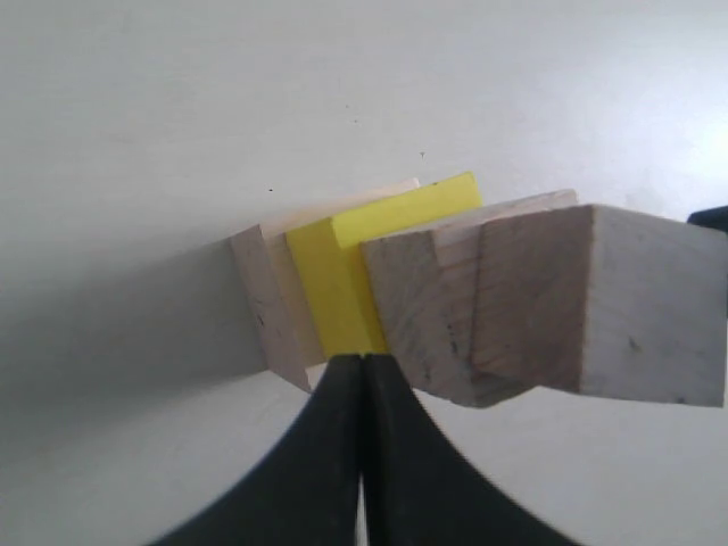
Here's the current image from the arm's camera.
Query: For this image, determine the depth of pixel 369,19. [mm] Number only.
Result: 348
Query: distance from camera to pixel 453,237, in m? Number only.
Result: 0.143
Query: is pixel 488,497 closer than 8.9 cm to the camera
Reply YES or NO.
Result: YES.
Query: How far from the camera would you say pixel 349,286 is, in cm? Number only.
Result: 18.8
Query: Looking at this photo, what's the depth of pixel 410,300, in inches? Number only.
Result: 6.4
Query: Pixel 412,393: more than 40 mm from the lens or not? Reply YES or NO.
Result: YES.
